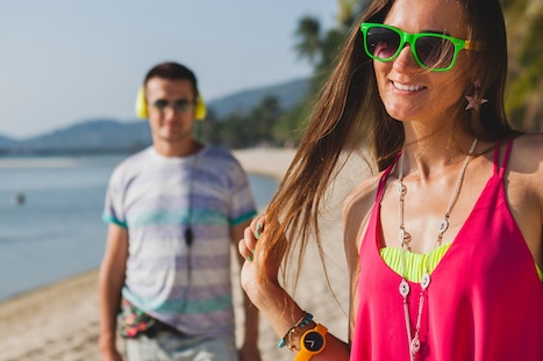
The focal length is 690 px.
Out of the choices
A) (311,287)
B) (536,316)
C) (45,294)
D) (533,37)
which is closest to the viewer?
(536,316)

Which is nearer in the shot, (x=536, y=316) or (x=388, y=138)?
(x=536, y=316)

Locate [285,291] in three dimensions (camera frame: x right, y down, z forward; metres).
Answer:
(0.03, 0.27, 1.69)

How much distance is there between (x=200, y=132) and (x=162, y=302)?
109cm

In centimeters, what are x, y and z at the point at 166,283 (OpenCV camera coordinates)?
(-49, 48, 323)

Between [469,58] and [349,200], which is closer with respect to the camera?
[469,58]

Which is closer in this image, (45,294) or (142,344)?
(142,344)

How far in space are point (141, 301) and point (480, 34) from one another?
7.45 ft

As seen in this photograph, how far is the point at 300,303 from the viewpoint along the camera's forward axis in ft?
27.9

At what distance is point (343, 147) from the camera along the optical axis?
1717 mm

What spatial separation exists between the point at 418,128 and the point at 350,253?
350 mm

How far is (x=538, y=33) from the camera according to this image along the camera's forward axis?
1140 cm

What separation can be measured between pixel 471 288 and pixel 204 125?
2902 millimetres

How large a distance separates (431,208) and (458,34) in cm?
38

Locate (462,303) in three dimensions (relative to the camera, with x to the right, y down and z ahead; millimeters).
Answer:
(379, 245, 1366)

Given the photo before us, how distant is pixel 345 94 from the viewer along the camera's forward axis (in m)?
1.70

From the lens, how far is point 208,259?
10.8 ft

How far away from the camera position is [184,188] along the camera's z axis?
10.9 ft

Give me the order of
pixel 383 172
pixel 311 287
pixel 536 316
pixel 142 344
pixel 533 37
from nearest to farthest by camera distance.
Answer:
pixel 536 316, pixel 383 172, pixel 142 344, pixel 311 287, pixel 533 37

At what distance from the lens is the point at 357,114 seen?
1.76 m

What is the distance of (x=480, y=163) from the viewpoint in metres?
1.49

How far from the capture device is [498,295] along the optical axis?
132 centimetres

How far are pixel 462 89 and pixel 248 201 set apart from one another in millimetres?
2006
